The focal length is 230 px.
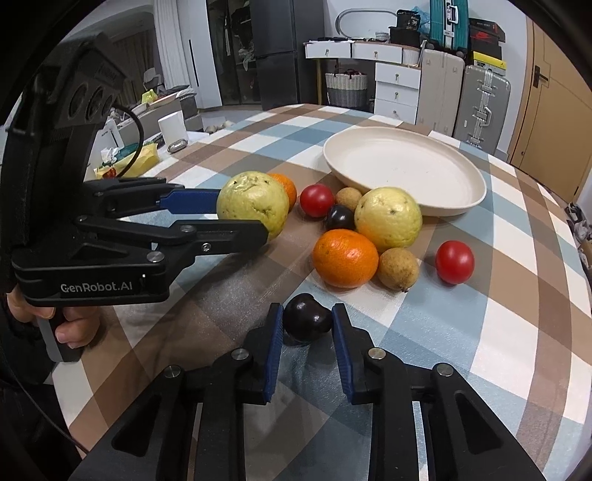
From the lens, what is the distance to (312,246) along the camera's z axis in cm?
17.9

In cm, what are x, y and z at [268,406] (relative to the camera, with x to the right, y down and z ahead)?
(-2.1, 8.3, 10.5)

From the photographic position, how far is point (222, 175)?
268 millimetres

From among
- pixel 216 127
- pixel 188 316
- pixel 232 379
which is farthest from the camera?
pixel 216 127

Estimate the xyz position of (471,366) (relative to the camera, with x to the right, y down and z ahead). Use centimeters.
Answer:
(10.7, 7.1, 10.5)

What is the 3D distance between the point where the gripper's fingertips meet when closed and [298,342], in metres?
0.016

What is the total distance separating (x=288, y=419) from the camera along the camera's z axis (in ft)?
0.327

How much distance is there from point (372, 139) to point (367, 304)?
9.99 inches

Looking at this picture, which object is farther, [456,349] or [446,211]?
[446,211]

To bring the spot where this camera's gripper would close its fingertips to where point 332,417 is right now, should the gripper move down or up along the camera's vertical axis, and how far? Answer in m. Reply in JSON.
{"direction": "down", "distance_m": 0.050}

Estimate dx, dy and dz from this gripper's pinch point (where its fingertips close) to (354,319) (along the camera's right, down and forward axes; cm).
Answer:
(2.9, 0.3, 0.8)

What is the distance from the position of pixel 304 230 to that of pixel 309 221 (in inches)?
0.46

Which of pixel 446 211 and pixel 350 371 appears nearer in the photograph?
pixel 350 371

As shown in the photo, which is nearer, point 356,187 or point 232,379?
point 232,379

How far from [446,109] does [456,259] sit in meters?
1.676

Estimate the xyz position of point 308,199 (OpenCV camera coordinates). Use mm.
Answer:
(1, -47, 184)

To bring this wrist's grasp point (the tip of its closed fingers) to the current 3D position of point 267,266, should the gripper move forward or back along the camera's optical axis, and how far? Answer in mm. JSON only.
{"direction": "forward", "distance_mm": 39}

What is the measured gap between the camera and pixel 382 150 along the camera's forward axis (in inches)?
11.07

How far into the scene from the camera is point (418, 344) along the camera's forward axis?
0.399 feet

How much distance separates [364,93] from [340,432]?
2.045m

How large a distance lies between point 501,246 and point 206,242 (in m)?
0.254

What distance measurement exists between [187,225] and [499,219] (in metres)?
0.298

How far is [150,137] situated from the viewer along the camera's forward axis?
901 millimetres

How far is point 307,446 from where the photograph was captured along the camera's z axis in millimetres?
89

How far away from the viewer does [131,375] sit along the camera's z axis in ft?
0.360

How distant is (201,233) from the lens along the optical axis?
104 mm

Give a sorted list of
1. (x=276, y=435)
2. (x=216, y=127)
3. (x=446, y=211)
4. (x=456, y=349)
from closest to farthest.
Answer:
(x=276, y=435)
(x=456, y=349)
(x=446, y=211)
(x=216, y=127)
